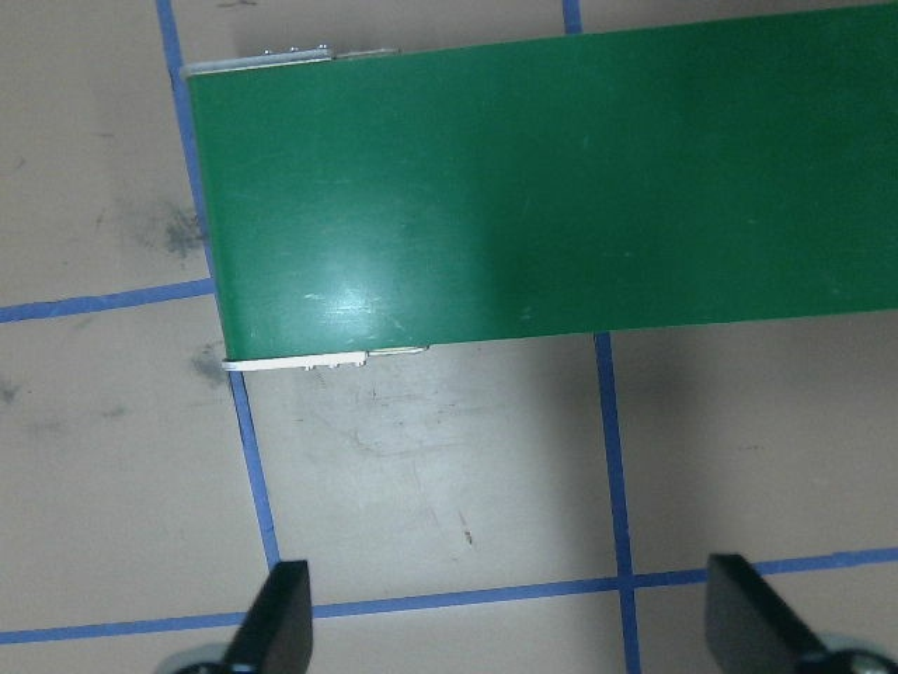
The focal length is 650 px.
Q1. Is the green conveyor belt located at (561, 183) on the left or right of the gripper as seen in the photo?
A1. For the green conveyor belt located at (561, 183), it's right.

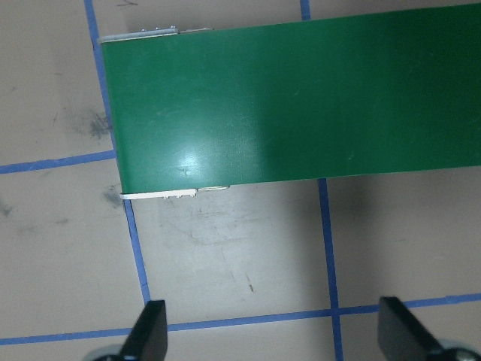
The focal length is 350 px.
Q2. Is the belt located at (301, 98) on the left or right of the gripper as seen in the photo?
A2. For the belt located at (301, 98), it's right.

